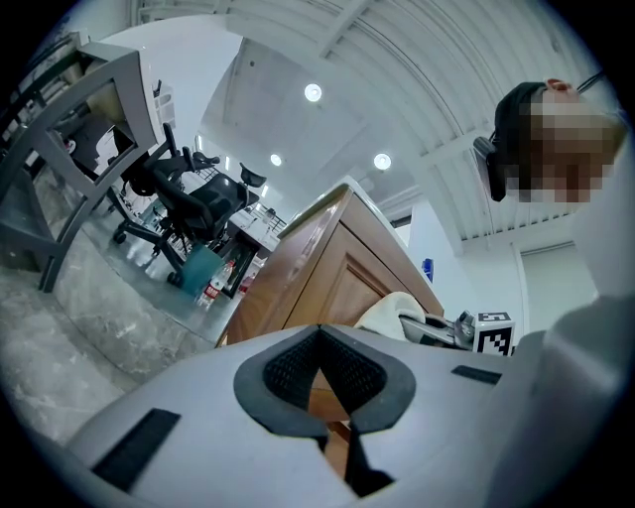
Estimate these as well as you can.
Weighing the cloth at pixel (382, 316) against pixel (369, 202) for camera distance, the nearer is the cloth at pixel (382, 316).
Given the cabinet at pixel (328, 278) and pixel (301, 200), the farther one from the lens is pixel (301, 200).
Straight-line distance, the cabinet at pixel (328, 278) to the cloth at pixel (382, 316): 0.11 m.
The distance from pixel (416, 188) to pixel (301, 200) is 5.34 m.
Pixel (447, 212) lies at a distance from pixel (273, 317) of about 3.10 m.
The estimated depth of pixel (447, 212) from the camera is 2.07 m.
